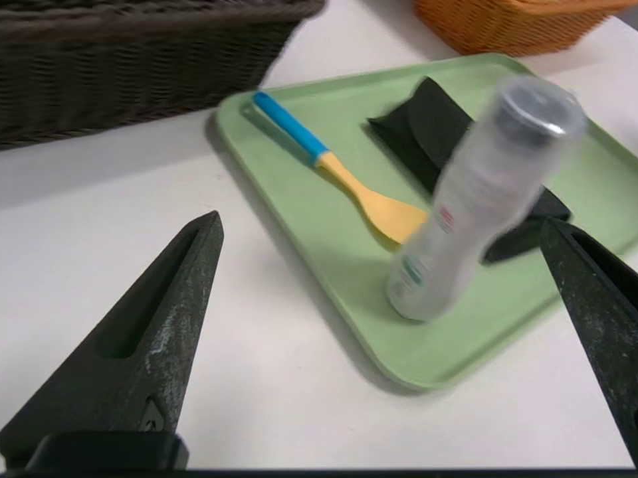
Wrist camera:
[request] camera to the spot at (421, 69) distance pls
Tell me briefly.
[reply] Roughly 44.0 centimetres.
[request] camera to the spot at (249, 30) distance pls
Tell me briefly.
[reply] Roughly 28.4 centimetres.
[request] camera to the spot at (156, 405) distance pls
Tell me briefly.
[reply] Roughly 8.0 centimetres.
